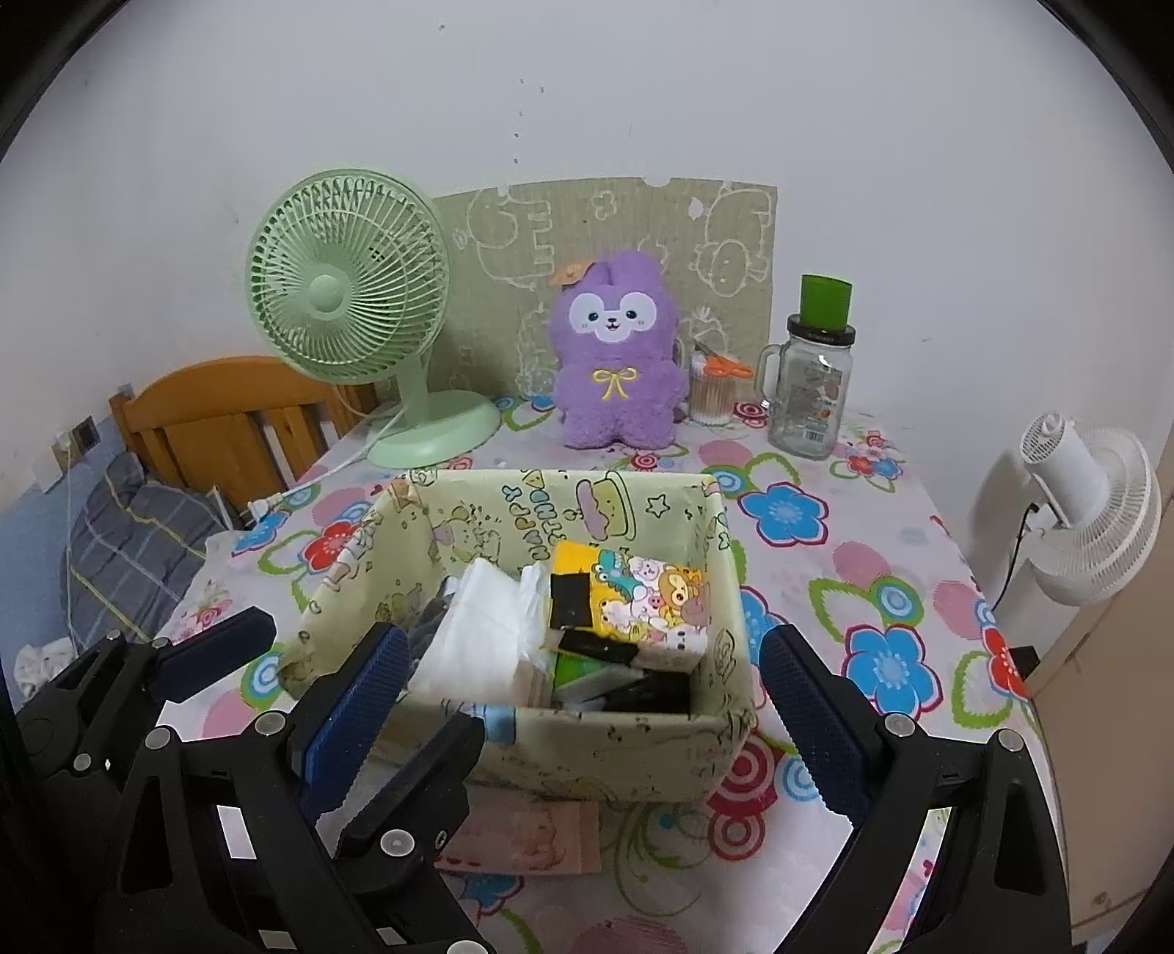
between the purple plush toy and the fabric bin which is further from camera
the purple plush toy
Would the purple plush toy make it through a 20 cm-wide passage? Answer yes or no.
yes
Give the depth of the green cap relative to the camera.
34.9 cm
